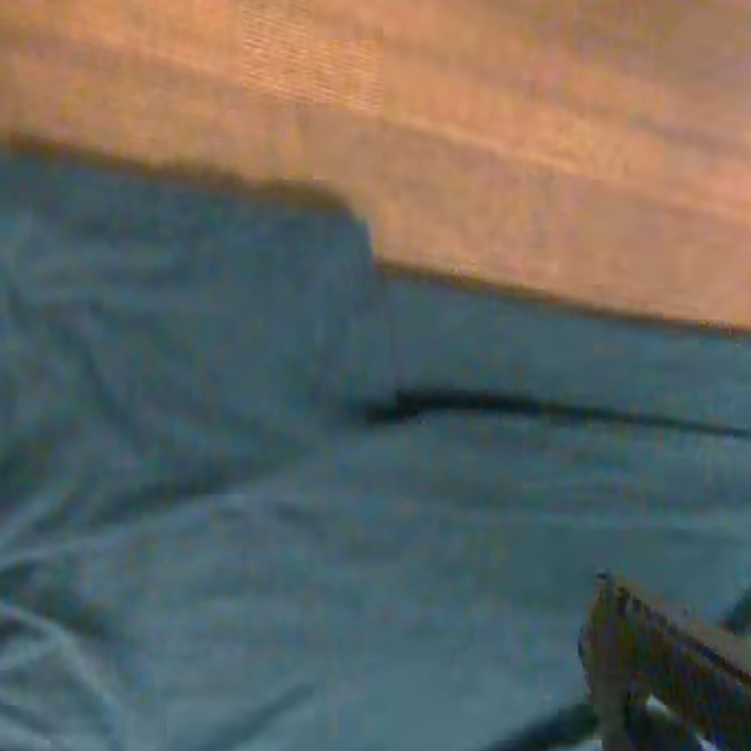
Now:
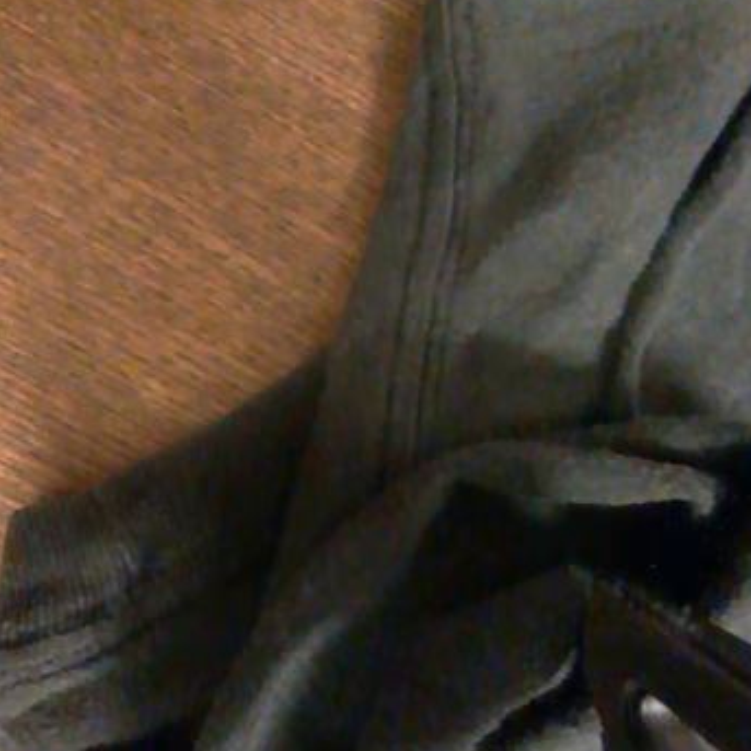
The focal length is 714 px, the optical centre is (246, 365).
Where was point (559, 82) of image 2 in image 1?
[95, 270]
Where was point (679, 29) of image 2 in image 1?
[139, 230]
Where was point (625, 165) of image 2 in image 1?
[131, 297]
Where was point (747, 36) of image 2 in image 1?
[169, 222]
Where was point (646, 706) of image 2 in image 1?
on the gripper
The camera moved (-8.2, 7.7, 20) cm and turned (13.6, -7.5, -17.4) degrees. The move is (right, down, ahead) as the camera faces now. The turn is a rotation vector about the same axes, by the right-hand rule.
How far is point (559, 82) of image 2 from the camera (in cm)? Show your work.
In image 1: (95, 270)
Lens distortion: small
With the camera's turn undone = (95, 270) rotated by (-13.6, 7.5, 17.4) degrees = (199, 412)
Disparity in x = 199 − 559 = -360 px
Pixels from centre = 199 − 246 = -47 px
Depth = (focal length × move right − pixels from centre × move ahead) ÷ disparity = (714 × (-8.2) − (-47) × 20) ÷ (-360) = (-5854.8 − (-940)) ÷ (-360) = -4914.8 ÷ (-360) = 13.7 cm
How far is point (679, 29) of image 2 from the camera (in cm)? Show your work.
In image 1: (139, 230)
Lens distortion: small
With the camera's turn undone = (139, 230) rotated by (-13.6, 7.5, 17.4) degrees = (252, 388)
Disparity in x = 252 − 679 = -427 px
Pixels from centre = 252 − 246 = 6 px
Depth = (focal length × move right − pixels from centre × move ahead) ÷ disparity = (714 × (-8.2) − 6 × 20) ÷ (-427) = (-5854.8 − 120) ÷ (-427) = -5974.8 ÷ (-427) = 14.0 cm
